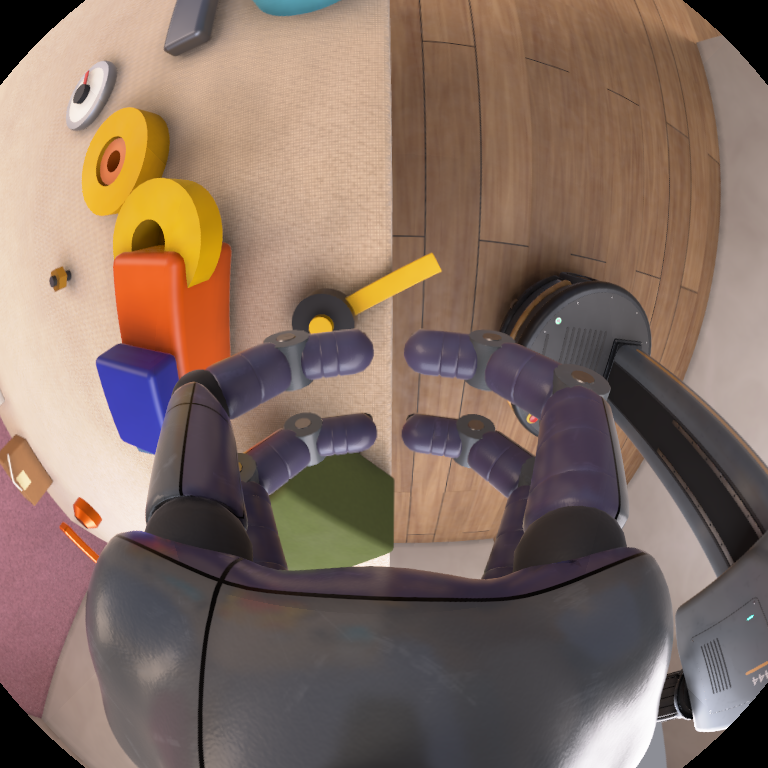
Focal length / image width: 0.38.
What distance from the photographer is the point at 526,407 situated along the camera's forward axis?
94mm

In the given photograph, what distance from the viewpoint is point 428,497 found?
1476 millimetres

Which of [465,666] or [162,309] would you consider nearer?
[465,666]

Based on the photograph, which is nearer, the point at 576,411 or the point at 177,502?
the point at 177,502

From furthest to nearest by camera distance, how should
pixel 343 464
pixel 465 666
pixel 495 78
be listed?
pixel 495 78, pixel 343 464, pixel 465 666

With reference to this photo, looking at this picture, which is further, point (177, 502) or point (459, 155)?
point (459, 155)

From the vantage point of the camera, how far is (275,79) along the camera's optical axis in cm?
14.4

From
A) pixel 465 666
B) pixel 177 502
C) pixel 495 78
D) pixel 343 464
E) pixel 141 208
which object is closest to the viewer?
pixel 465 666

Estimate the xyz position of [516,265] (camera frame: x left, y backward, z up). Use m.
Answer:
(-0.453, -0.877, 0.405)

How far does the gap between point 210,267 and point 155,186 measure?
0.083m

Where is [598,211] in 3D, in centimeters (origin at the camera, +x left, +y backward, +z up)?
(-78.1, -73.4, 62.8)

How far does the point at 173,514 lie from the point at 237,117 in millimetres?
305

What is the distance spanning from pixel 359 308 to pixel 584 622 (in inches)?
9.80

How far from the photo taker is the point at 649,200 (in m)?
0.659

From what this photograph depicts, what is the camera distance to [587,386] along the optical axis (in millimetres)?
76

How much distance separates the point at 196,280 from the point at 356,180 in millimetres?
150

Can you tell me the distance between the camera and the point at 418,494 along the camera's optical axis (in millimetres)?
1464

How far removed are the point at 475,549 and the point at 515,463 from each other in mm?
1953

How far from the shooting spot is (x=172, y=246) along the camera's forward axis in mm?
154

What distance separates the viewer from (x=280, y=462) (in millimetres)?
118

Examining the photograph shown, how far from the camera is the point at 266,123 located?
0.553 feet

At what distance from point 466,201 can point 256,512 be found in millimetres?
982

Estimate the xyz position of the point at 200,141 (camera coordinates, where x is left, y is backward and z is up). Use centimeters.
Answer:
(17.3, -17.0, 22.9)
